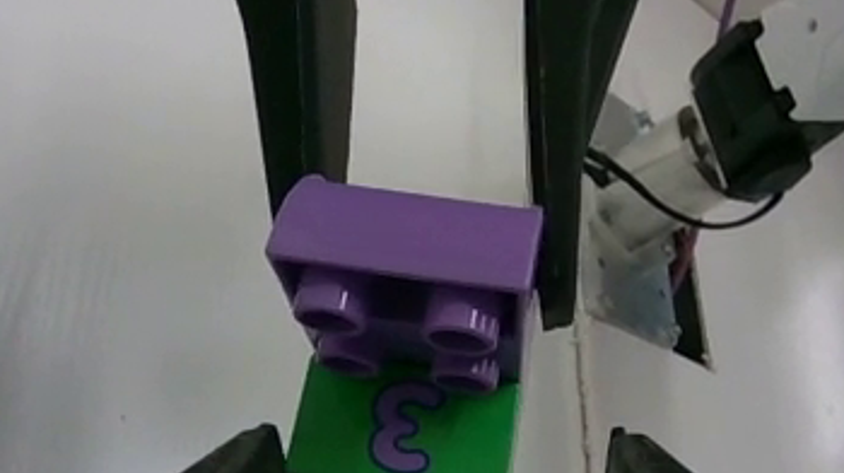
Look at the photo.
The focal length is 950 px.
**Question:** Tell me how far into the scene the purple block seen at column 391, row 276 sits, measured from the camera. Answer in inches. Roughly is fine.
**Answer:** 5 in

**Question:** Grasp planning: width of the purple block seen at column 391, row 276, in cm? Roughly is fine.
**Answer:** 3 cm

